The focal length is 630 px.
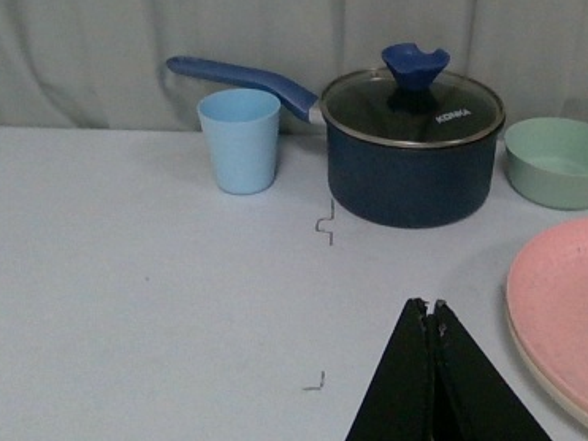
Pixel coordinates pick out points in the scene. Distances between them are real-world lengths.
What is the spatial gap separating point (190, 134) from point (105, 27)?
5.97 inches

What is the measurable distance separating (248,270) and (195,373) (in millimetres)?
108

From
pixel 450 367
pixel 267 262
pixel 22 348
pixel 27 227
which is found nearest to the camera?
pixel 450 367

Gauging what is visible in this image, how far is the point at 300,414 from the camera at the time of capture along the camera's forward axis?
40.4 cm

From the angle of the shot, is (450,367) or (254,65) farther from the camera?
(254,65)

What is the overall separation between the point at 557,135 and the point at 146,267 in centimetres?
42.7

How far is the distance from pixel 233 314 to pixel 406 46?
280 mm

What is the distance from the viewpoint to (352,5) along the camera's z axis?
59.1 centimetres

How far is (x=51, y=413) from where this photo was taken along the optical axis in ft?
1.385

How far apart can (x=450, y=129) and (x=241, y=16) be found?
239mm

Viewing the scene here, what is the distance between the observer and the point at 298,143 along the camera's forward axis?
0.700 m

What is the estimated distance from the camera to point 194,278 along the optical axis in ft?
1.709

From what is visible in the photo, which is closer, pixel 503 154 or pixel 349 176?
pixel 349 176

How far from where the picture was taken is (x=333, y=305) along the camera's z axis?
483 millimetres

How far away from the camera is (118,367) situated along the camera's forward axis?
45.0 centimetres

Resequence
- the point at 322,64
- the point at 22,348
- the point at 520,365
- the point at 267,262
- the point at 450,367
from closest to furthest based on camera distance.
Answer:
the point at 450,367 → the point at 520,365 → the point at 22,348 → the point at 267,262 → the point at 322,64

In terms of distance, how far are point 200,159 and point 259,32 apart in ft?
0.486

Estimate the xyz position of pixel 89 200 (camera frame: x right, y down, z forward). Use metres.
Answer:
(-0.192, -0.020, 0.619)

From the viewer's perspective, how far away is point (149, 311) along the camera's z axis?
19.35 inches

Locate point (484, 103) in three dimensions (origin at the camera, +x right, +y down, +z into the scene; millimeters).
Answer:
(171, -105, 551)

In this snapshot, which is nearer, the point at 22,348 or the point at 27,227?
the point at 22,348

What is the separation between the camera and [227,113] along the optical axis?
0.620 metres

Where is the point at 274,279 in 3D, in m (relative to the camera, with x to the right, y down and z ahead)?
(-0.014, 0.046, 0.512)
